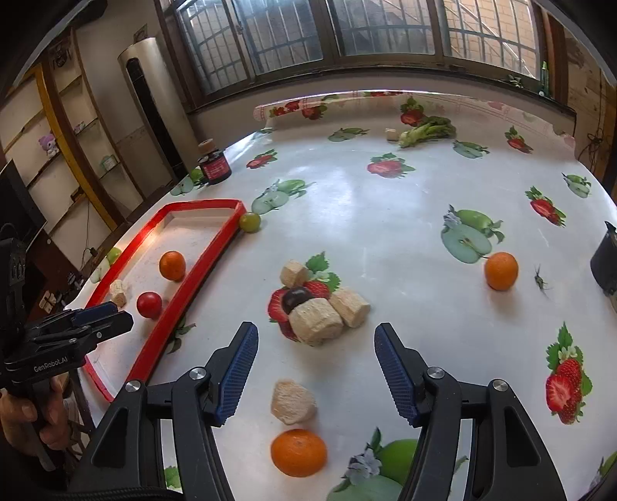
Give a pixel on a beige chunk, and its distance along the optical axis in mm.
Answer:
(293, 401), 130 mm

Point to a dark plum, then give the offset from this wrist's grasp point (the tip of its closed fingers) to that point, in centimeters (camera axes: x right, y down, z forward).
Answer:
[297,299], offset (-1.5, -0.9, 6.0)

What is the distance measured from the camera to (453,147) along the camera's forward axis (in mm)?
354

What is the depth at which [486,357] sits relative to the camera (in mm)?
139

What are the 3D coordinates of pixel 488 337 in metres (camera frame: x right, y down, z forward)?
(0.141, 0.058, 0.149)

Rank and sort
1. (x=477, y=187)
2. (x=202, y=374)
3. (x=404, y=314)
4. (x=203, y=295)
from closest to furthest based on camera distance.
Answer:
(x=202, y=374)
(x=404, y=314)
(x=203, y=295)
(x=477, y=187)

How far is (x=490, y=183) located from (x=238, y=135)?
6.168ft

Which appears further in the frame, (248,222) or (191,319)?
(248,222)

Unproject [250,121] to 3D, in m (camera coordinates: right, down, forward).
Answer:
(-0.479, -1.076, 1.503)

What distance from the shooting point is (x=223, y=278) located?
25.4 centimetres

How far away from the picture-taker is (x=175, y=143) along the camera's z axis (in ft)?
4.935

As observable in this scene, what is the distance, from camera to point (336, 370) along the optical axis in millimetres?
166

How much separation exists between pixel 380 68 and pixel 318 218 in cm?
118.3

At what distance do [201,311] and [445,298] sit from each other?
0.782 ft

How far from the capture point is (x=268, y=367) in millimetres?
178

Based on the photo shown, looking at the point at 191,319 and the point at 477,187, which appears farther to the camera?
the point at 477,187

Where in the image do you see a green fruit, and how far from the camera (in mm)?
(250, 222), 287 mm

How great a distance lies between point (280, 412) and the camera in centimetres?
12.6

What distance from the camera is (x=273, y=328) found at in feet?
0.657

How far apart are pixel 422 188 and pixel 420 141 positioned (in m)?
0.181
